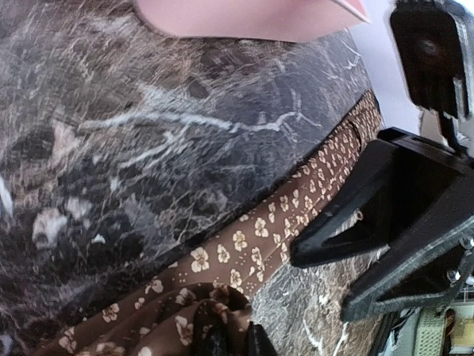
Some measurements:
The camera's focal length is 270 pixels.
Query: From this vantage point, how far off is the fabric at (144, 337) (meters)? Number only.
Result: 0.078
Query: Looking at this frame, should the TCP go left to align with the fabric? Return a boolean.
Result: True
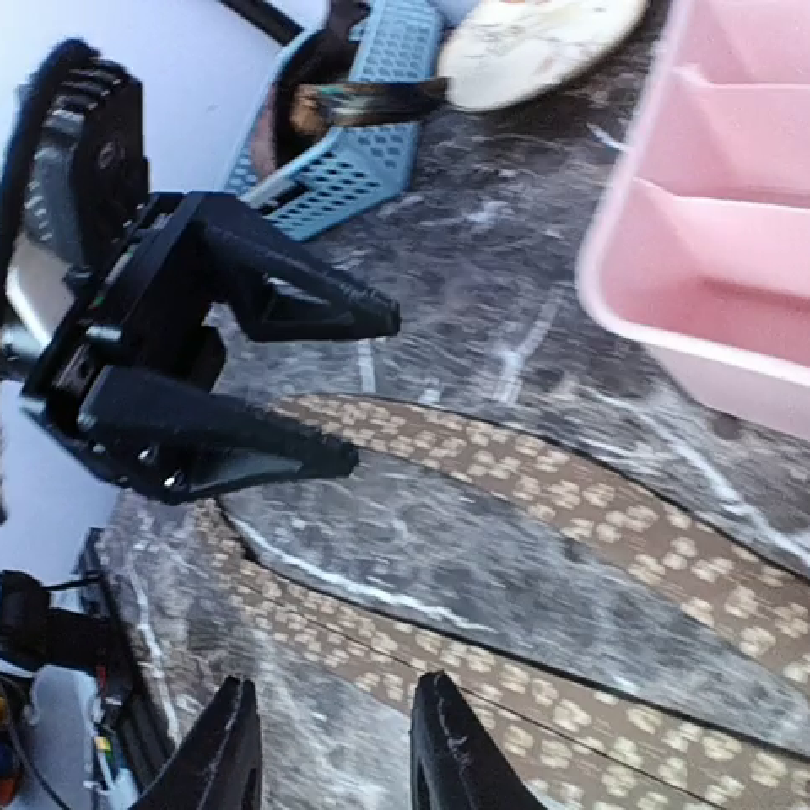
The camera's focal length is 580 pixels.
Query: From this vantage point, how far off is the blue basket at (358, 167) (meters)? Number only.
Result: 0.424
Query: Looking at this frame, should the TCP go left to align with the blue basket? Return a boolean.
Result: False
